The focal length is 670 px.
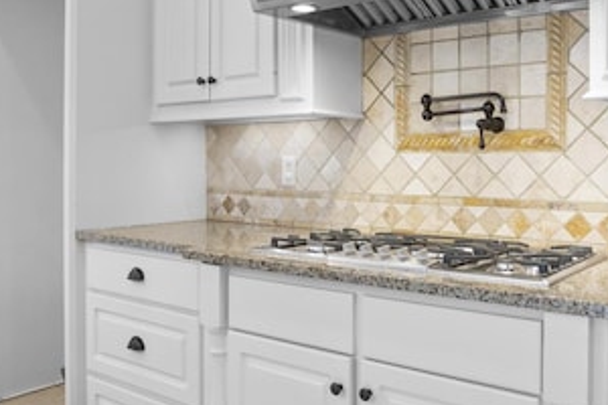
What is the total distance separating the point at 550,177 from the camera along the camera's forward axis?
6.61 feet

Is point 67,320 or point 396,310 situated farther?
point 67,320

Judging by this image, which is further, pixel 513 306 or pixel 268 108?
pixel 268 108

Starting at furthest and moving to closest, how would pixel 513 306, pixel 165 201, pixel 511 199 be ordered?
pixel 165 201, pixel 511 199, pixel 513 306

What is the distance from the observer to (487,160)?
2150 mm

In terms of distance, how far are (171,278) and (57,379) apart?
69.3 inches

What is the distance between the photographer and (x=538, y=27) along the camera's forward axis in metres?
2.01

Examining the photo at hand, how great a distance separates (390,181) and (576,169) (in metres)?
0.68

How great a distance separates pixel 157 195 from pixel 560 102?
1.69 metres

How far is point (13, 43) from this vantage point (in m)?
3.35

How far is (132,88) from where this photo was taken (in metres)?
2.77

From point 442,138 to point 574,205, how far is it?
500mm

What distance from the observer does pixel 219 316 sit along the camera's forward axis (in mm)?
1988

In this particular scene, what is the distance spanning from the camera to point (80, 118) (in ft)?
8.52

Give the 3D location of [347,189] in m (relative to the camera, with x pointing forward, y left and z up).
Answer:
(2.55, -0.17, 0.05)

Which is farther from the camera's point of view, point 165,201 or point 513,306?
point 165,201

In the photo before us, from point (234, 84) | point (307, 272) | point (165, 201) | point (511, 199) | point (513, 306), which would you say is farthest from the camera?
point (165, 201)

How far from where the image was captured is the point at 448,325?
1498 millimetres

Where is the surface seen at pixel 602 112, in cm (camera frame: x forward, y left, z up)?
(189, -88, 27)

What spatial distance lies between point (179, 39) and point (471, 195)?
1311mm

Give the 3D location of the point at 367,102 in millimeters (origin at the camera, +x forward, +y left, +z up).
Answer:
(2455, -241, 374)

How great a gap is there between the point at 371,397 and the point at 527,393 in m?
0.41

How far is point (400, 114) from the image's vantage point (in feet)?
7.74
